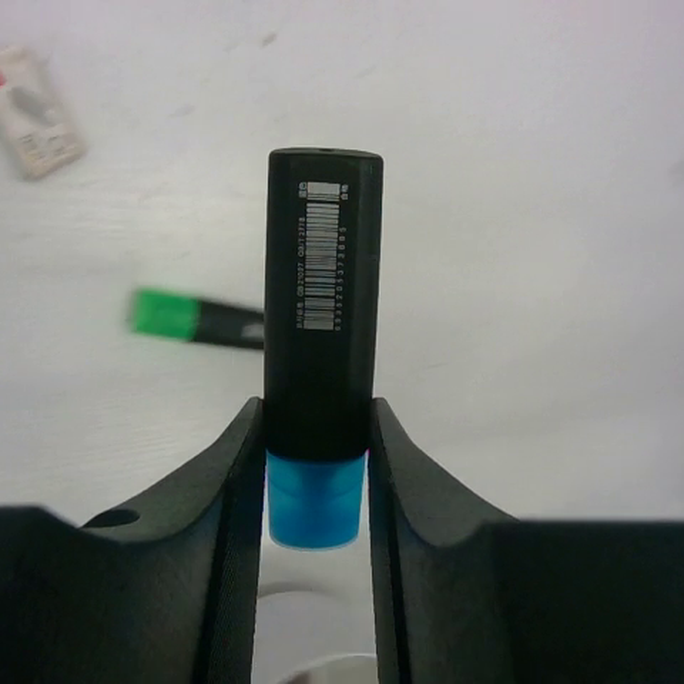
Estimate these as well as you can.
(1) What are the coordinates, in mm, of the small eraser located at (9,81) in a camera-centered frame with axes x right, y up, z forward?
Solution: -165, 130, 270
